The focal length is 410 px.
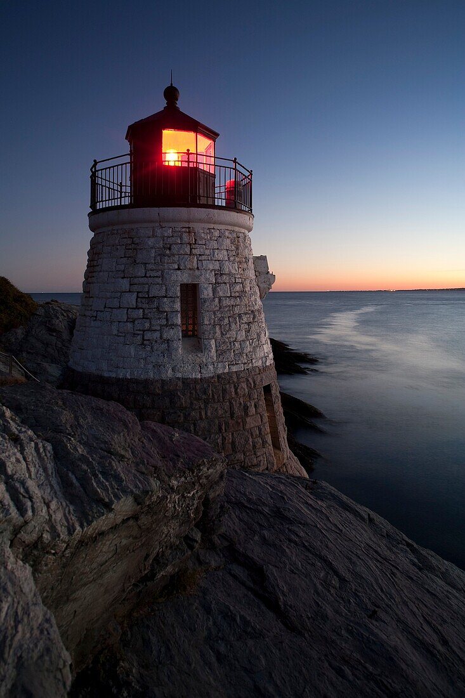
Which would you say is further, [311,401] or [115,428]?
[311,401]

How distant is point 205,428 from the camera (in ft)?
22.2

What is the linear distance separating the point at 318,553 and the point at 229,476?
1662mm

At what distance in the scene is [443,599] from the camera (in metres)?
5.53

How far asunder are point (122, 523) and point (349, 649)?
258 centimetres

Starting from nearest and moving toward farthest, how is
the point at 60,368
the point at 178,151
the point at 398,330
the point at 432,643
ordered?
the point at 432,643
the point at 178,151
the point at 60,368
the point at 398,330

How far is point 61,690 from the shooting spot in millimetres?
2090

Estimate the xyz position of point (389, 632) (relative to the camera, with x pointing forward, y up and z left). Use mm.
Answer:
(4277, -2965, -1643)

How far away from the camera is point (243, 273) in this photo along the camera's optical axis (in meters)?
7.50

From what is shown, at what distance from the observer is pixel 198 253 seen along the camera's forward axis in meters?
6.94

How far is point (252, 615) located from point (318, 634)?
671 mm

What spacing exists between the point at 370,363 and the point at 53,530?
37264 mm

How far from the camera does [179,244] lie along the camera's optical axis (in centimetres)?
686

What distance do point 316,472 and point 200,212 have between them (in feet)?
39.5

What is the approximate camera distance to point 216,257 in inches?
278

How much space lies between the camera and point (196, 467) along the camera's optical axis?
12.9ft

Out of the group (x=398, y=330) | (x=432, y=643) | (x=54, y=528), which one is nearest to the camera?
(x=54, y=528)

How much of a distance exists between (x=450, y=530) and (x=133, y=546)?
41.8 feet

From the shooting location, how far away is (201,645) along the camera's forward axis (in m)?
3.40

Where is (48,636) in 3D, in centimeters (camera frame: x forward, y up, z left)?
(218, -153, 98)

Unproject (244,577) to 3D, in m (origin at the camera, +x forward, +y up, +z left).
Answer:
(4.27, -2.38, -0.13)

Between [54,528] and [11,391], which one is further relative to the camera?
[11,391]

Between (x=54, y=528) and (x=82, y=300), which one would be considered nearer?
(x=54, y=528)
